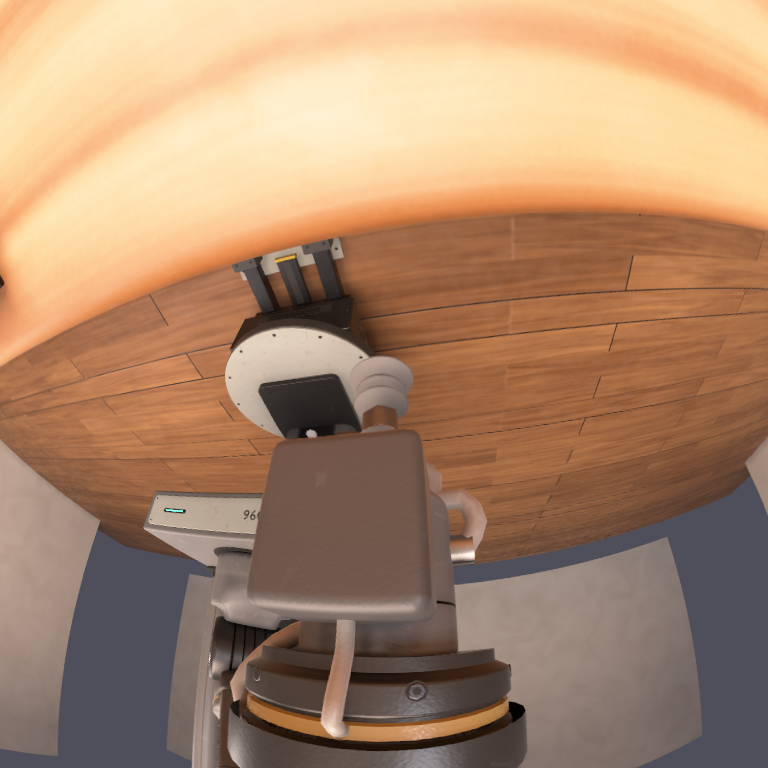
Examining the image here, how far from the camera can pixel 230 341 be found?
3.487 ft

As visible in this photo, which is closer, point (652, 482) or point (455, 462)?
point (455, 462)

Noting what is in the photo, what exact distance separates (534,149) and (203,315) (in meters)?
1.109

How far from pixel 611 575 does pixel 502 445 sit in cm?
373.1

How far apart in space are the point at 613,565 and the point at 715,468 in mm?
2222

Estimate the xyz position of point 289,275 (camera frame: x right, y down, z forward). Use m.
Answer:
(-0.252, -0.289, 0.868)

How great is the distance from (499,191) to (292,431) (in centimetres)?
93.1

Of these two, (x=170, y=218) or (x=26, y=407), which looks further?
(x=26, y=407)

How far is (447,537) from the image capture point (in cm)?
8.3

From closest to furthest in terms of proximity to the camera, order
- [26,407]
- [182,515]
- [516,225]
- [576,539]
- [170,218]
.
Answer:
1. [170,218]
2. [182,515]
3. [516,225]
4. [26,407]
5. [576,539]

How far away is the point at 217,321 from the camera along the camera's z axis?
1.003 metres

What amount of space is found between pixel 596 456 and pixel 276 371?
65.36 inches

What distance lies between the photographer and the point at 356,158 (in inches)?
3.15

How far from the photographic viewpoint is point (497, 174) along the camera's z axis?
0.082 metres

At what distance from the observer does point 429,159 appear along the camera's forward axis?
0.262 feet

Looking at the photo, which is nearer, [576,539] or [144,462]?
[144,462]

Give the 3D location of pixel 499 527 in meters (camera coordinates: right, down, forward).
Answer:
(0.834, 1.037, 2.258)

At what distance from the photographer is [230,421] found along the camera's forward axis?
1373mm

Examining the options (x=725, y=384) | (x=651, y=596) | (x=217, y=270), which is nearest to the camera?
(x=217, y=270)

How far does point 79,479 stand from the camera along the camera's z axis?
2.060m

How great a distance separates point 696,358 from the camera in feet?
3.530

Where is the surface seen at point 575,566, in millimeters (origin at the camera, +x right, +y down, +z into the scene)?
(2466, 2350, 3551)

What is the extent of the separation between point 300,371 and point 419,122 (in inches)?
30.44
